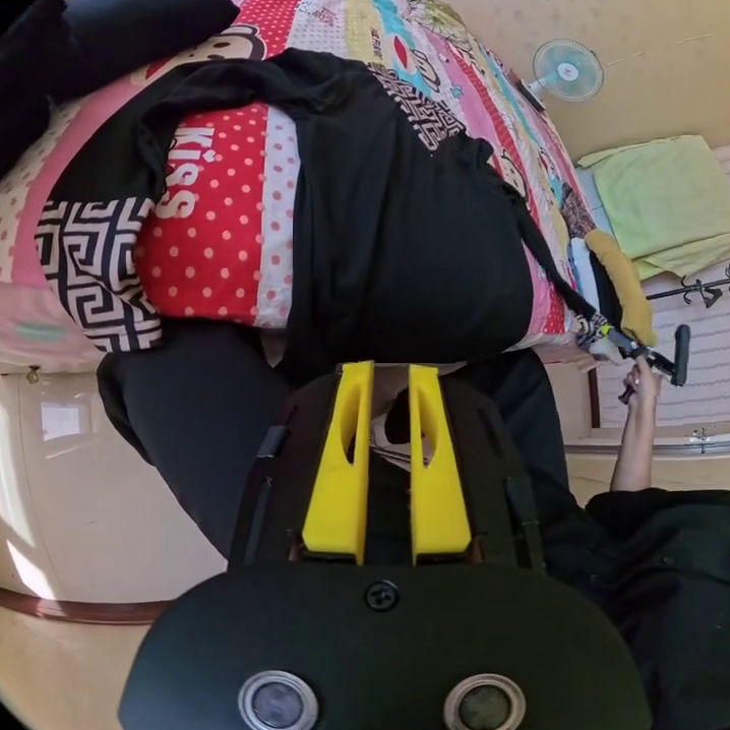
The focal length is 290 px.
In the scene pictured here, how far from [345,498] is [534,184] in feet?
3.001

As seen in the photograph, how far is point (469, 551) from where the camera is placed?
57mm

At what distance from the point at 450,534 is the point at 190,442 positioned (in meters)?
0.209

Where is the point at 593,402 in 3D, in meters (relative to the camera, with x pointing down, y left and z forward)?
(0.345, -2.161, 2.171)

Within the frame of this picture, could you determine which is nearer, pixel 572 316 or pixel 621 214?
pixel 572 316

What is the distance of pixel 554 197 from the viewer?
71.2 cm

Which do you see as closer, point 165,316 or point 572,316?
point 165,316

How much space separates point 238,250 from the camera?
215 millimetres

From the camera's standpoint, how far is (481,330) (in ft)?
1.295

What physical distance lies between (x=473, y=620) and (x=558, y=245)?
2.913ft

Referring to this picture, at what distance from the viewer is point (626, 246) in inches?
55.89

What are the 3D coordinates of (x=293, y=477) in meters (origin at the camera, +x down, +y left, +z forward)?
(0.031, 0.021, 0.076)

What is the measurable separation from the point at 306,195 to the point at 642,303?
880 mm

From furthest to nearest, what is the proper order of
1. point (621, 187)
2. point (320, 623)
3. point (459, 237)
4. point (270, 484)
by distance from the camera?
1. point (621, 187)
2. point (459, 237)
3. point (270, 484)
4. point (320, 623)

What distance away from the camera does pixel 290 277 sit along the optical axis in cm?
24.6

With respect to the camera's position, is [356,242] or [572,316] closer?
[356,242]

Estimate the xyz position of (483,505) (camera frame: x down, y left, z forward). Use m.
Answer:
(0.037, -0.030, 0.065)

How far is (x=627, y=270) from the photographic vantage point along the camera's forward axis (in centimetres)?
57.0

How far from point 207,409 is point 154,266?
0.119 metres

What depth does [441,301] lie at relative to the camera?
0.335 m

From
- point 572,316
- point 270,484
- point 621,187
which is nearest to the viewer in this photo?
point 270,484

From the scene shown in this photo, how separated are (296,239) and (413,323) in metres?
0.169

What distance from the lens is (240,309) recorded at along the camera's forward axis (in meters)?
0.235
